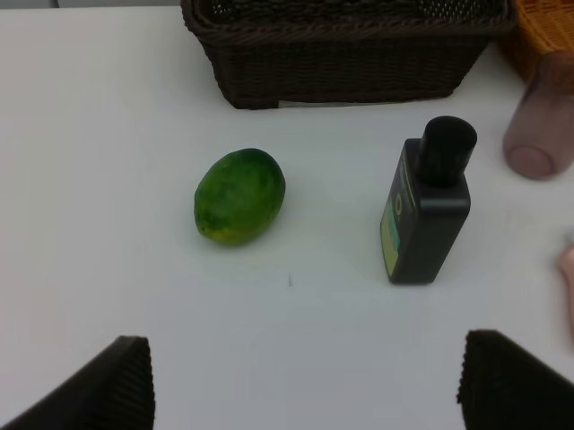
Picture a shutter sliding up over the image from the bottom. Which gets covered first: the mauve cup or the dark green pump bottle located at x=427, y=208?
the dark green pump bottle

If you crop this photo from the top edge downward, is the mauve cup the last of the two to be cut away, compared with the dark green pump bottle located at x=427, y=208?
no

For the quickest grab of the mauve cup, should the gripper parked at the right or left edge of the picture be used?
right

Placing a thin print of this photo face down on a lightbox and looking down through the paper, which side would the mauve cup appear on: left or right?
left

If a sheet slid horizontally across the camera's lens and covered the green fruit located at x=239, y=194 before the dark green pump bottle located at x=427, y=208, which side did it come in from, left or right?
left

